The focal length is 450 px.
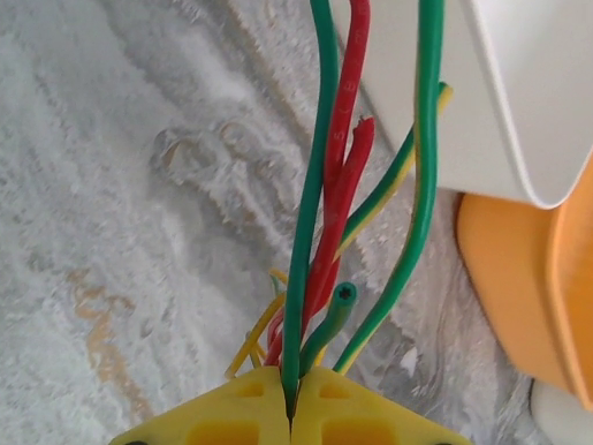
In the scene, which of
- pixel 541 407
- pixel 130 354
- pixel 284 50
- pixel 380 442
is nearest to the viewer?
pixel 380 442

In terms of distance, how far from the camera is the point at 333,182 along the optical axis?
0.276ft

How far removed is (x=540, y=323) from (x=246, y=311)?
20.9cm

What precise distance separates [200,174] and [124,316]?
0.06 metres

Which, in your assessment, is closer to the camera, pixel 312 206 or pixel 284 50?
pixel 312 206

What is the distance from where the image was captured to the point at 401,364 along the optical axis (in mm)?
297

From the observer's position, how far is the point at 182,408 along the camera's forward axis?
0.07 metres

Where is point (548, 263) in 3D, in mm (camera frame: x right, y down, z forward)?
(140, 23, 254)

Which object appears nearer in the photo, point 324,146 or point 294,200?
point 324,146

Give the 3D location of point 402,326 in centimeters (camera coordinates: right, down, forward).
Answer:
(6.8, 6.7, 29.2)

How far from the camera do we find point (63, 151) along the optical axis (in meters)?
0.14

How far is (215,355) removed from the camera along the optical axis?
0.20 m

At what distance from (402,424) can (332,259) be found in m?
0.03

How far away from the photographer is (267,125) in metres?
0.20

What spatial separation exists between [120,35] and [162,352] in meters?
0.12

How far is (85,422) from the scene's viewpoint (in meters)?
0.16

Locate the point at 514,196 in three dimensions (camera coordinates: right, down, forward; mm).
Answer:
(103, -12, 215)

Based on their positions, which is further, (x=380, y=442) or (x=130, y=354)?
(x=130, y=354)

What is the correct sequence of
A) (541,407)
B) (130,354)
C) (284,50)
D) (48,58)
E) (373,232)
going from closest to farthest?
(48,58)
(130,354)
(284,50)
(373,232)
(541,407)

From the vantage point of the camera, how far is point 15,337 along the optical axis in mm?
140

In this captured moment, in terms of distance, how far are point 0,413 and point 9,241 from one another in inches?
2.20

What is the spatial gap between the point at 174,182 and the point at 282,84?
0.07 m

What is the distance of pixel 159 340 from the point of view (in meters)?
0.17
